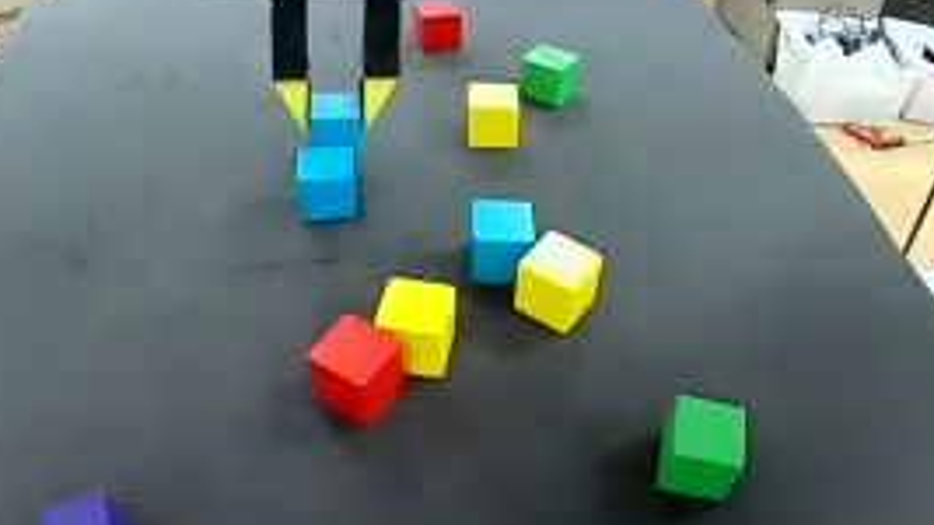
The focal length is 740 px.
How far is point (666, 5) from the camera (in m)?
0.587
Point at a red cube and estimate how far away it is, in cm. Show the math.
Position in the image: (355, 362)
Endpoints: (326, 403), (392, 336)
Size in the image = √((392 - 326)² + (403 - 336)²) = 94 px
Actual size ≈ 4.0 cm
Distance = focal length · actual size / size in the image = 740 · 4.0 / 94 = 31.5 cm
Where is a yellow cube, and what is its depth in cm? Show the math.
Position in the image: (557, 281)
Endpoints: (538, 320), (577, 242)
Size in the image = √((577 - 538)² + (320 - 242)²) = 87 px
Actual size ≈ 4.2 cm
Distance = focal length · actual size / size in the image = 740 · 4.2 / 87 = 35.7 cm
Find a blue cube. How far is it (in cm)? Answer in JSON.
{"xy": [501, 229], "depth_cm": 35.3}
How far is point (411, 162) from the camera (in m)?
0.439
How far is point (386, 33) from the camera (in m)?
0.396
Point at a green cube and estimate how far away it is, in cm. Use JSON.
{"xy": [704, 439], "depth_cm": 27.4}
